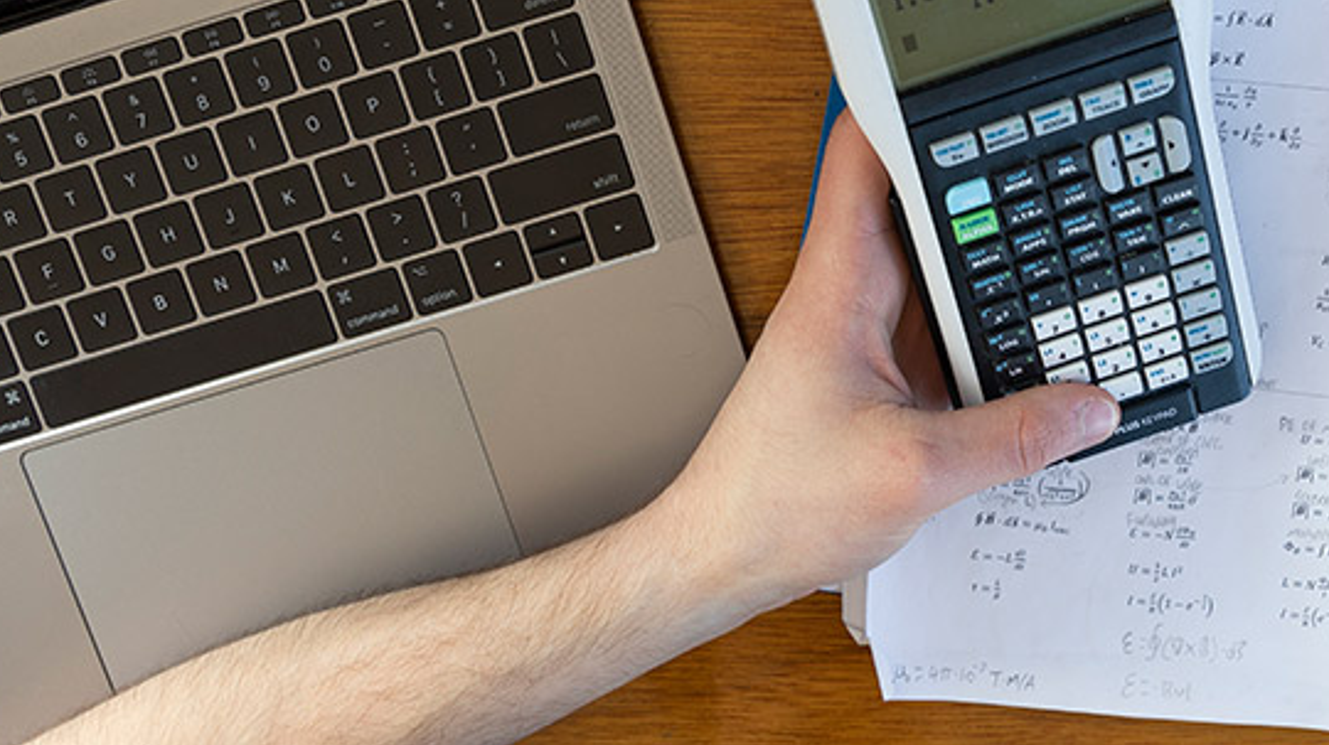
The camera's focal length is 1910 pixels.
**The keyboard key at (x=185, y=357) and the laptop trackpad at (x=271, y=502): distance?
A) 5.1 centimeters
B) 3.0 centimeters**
A

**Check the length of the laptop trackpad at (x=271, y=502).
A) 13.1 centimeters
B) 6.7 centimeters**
A

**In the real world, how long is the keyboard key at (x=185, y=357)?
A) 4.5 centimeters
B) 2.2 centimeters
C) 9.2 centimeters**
C

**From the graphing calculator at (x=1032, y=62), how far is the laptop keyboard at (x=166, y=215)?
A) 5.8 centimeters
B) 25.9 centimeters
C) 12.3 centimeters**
B

